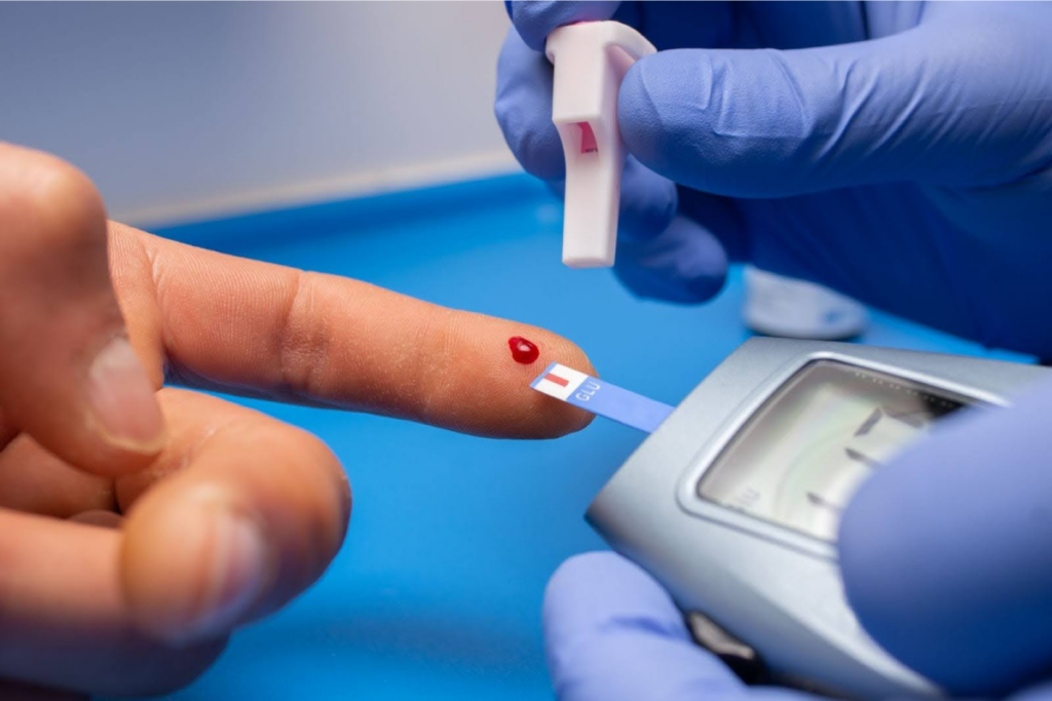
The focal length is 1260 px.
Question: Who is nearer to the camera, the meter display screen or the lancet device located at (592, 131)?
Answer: meter display screen

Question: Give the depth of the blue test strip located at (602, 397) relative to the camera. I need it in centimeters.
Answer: 18.6

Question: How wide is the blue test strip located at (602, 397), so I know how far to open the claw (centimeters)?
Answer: 0.5

